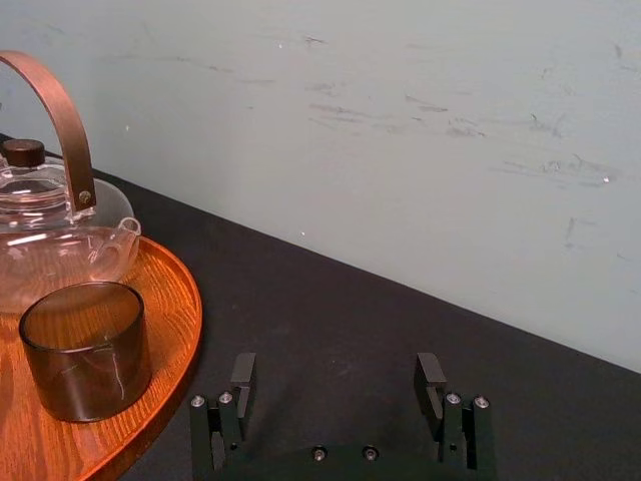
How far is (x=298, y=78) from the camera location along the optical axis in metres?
0.394

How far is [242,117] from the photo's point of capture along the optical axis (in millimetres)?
443

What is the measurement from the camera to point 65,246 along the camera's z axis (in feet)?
0.963

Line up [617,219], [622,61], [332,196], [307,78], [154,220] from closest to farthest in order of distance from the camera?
[622,61]
[617,219]
[307,78]
[332,196]
[154,220]

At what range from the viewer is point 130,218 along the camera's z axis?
0.965ft

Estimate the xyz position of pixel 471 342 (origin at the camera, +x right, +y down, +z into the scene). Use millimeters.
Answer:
(133, 86, 352)

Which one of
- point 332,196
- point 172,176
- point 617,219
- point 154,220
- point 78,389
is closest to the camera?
point 78,389

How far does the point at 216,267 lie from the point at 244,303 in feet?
0.226

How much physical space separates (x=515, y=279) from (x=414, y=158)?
0.148 metres

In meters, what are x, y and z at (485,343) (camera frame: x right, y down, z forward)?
(0.146, 0.087, 0.352)

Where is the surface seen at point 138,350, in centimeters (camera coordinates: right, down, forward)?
(-11.4, 6.4, 24.3)

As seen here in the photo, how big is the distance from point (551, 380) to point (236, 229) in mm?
365

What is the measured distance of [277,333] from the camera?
13.16 inches

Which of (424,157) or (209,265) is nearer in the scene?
(424,157)

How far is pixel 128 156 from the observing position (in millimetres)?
560

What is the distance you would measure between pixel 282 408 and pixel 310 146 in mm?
262

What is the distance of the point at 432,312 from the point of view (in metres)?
0.385

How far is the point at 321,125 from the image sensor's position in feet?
1.320

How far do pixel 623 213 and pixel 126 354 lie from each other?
1.234ft

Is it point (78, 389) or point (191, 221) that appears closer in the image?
point (78, 389)

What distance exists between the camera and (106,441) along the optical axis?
0.230 m

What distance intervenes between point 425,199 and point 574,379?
0.199 meters

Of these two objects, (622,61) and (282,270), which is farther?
(282,270)
